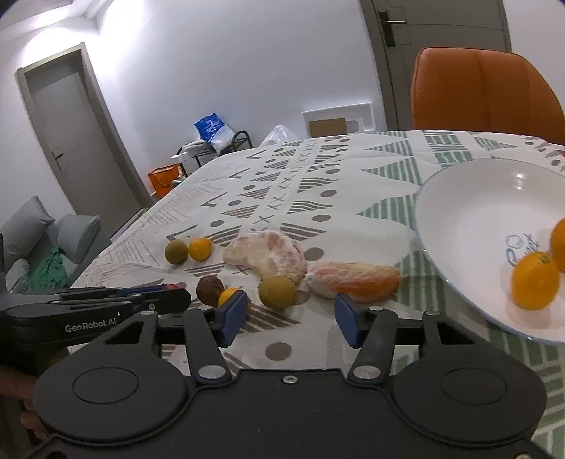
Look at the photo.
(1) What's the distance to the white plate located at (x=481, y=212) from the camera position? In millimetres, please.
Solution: 194 mm
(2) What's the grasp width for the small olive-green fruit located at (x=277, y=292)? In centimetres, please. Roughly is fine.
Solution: 3 cm
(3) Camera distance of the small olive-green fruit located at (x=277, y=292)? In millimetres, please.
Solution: 184 mm
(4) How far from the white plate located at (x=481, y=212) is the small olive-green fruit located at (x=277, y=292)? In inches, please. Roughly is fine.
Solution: 8 in
